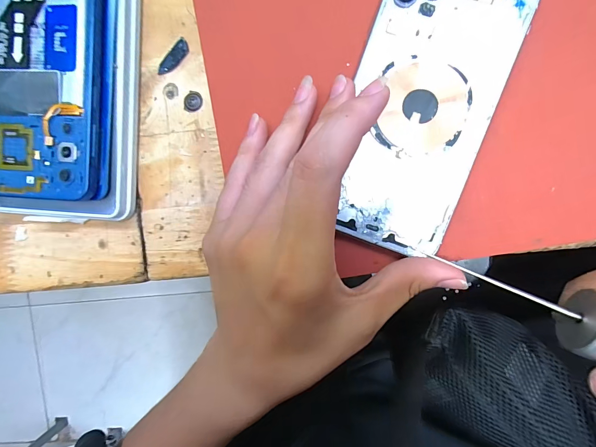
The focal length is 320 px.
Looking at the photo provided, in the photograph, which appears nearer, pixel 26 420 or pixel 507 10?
pixel 507 10

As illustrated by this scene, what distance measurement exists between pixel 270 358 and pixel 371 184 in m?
0.104

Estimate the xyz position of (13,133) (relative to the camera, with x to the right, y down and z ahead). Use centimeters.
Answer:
(-17.6, -5.5, 19.9)

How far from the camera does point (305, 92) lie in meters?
0.176

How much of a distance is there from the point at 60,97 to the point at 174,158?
0.241 ft

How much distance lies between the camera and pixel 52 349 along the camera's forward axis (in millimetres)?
1060

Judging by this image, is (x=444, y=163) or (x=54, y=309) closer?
(x=444, y=163)

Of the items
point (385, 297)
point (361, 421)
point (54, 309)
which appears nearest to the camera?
point (385, 297)

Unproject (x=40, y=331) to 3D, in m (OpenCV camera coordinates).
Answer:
(-0.846, 0.354, 1.062)

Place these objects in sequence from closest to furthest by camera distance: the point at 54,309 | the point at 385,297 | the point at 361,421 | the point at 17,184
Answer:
the point at 385,297, the point at 17,184, the point at 361,421, the point at 54,309

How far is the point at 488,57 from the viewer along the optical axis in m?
0.168

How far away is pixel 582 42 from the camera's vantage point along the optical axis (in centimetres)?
17.3

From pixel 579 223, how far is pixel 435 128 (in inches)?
3.84

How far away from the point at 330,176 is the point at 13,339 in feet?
4.485

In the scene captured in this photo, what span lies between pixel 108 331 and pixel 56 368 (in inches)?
7.63

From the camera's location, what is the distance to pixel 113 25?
7.74 inches

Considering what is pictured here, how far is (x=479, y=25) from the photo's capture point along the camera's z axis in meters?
0.168

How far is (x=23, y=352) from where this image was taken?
1.049 m

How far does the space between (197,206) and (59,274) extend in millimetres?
107

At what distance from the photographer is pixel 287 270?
12.9cm

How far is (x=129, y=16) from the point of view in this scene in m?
0.198

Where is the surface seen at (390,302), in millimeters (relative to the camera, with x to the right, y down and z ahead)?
(47, 40, 165)

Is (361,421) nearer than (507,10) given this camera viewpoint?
No
